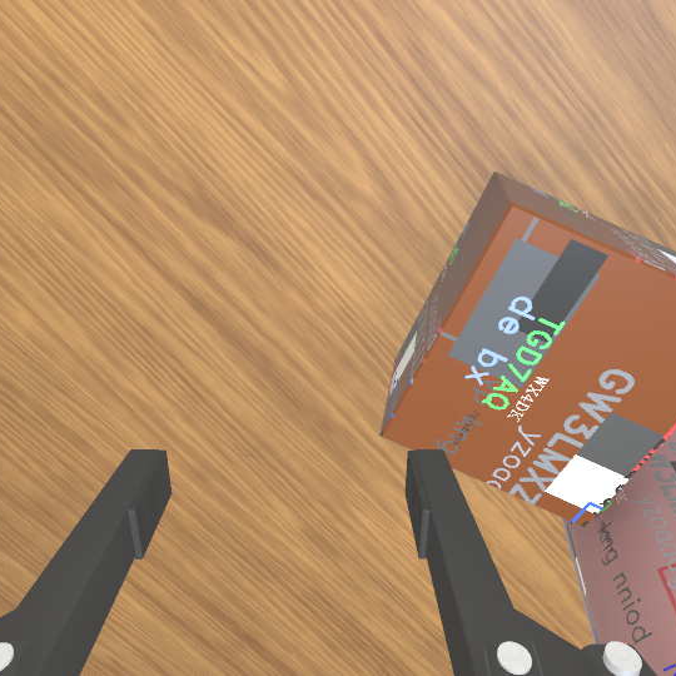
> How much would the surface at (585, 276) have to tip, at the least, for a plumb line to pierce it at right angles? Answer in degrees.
0
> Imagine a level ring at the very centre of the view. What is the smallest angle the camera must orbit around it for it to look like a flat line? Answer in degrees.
62
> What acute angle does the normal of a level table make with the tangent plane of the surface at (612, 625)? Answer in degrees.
0
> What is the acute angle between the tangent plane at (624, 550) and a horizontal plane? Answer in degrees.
90
